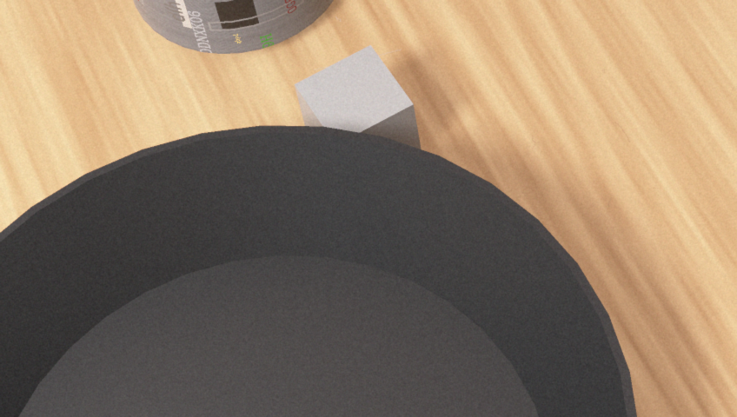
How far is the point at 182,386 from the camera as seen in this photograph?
659 millimetres

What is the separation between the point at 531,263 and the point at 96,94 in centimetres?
19.6

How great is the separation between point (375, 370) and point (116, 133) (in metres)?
0.14

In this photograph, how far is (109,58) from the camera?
0.74 m

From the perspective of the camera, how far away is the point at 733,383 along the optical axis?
2.101 ft

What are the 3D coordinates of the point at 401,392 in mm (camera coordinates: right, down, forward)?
(11, 61, 648)

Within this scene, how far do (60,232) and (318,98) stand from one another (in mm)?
101

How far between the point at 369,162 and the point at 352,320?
5.4 cm

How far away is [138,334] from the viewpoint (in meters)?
0.67

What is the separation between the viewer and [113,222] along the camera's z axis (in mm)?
668

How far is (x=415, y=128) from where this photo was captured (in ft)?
2.26

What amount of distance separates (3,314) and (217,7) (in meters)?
0.14

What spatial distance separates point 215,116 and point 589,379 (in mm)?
189

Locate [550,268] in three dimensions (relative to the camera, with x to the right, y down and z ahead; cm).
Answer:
(5.8, 1.9, 62.6)

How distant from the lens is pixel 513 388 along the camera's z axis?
2.114 ft

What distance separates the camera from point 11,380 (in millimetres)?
659

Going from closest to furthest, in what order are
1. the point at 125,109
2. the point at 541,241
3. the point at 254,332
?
1. the point at 541,241
2. the point at 254,332
3. the point at 125,109

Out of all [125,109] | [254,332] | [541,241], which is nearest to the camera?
[541,241]

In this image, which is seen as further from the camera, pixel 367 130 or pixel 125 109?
pixel 125 109

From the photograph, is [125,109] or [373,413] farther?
[125,109]

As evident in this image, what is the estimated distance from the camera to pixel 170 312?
0.68 meters

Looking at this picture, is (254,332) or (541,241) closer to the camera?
(541,241)

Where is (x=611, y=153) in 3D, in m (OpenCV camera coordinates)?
(0.086, -0.020, 0.694)
